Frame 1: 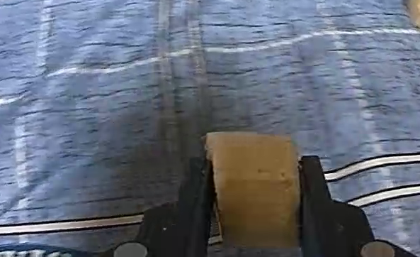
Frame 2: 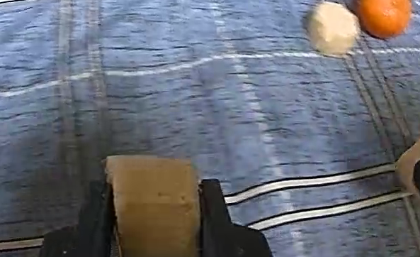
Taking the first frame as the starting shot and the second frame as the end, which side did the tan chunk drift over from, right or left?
Right.
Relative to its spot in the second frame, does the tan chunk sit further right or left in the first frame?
Right.
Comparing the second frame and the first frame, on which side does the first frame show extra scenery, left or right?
Left.
